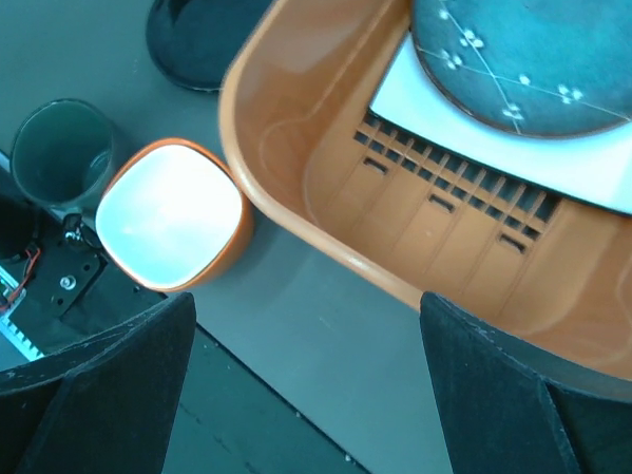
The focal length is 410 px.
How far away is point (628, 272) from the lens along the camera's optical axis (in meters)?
0.274

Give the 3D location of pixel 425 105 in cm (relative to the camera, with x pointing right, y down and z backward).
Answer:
(8.8, -10.6, -33.2)

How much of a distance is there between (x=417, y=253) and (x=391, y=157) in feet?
0.277

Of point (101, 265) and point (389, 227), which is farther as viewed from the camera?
point (101, 265)

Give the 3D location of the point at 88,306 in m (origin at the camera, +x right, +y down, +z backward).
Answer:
(-0.216, 0.066, -0.388)

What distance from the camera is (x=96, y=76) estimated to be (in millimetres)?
439

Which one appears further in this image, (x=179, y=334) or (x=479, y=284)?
(x=479, y=284)

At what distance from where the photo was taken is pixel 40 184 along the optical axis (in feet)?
1.142

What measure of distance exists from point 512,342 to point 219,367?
12.08 inches

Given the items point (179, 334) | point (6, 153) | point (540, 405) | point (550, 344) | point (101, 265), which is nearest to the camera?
point (540, 405)

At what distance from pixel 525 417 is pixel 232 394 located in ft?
1.040

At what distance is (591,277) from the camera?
306 millimetres

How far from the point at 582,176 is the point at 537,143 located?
4.0 centimetres

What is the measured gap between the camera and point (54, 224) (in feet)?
1.324

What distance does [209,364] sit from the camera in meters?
0.361

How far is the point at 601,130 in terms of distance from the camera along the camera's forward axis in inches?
11.64

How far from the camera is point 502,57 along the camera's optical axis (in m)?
0.331

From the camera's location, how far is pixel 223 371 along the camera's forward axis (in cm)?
35.9

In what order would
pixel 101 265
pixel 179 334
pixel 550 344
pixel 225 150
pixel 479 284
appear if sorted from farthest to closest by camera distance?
pixel 101 265
pixel 479 284
pixel 550 344
pixel 225 150
pixel 179 334

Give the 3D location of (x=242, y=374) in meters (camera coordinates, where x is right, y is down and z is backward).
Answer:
(-0.064, 0.119, -0.356)

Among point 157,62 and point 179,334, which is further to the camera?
point 157,62

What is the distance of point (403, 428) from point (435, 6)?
34.3 centimetres

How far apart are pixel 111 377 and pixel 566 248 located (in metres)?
0.332
